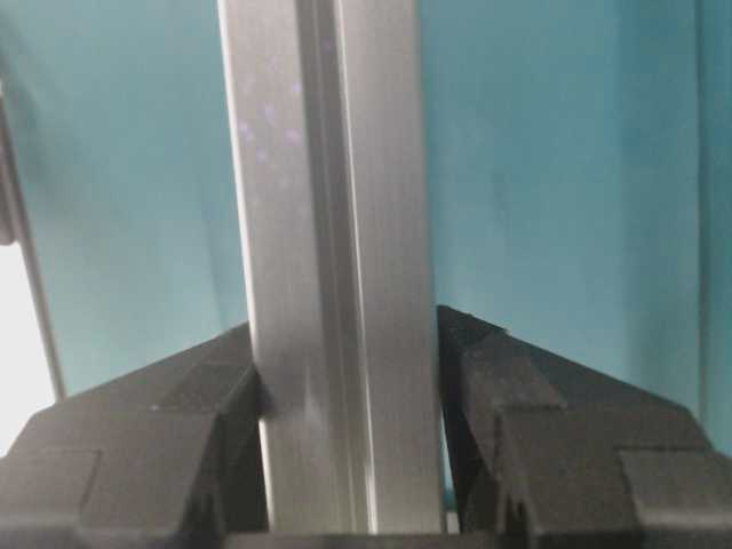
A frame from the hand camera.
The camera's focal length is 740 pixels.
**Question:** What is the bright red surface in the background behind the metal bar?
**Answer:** The surface behind the metal bar is blue-green, not red, though I can't tell exactly what it is.

**Question:** Is the surface at column 579, row 508 nearer the camera than the rail near column 332, row 205, or is it the reverse?
**Answer:** I'd say the surface at column 579, row 508.

**Question:** The surface at column 168, row 311 vs the surface at column 587, row 54, which is nearer the lens?
**Answer:** The surface at column 587, row 54 is closer to the camera.

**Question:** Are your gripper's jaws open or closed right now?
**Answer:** Partly open, around the metal bar

**Question:** From where this photo was taken, how far away is the surface at column 36, row 105?
**Answer:** Roughly 51.0 cm from the viewpoint.

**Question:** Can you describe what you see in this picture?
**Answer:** A close-up shows a silvery metal bar with a dark lengthwise groove between two dark gripper fingers, in front of a blue-green surface.

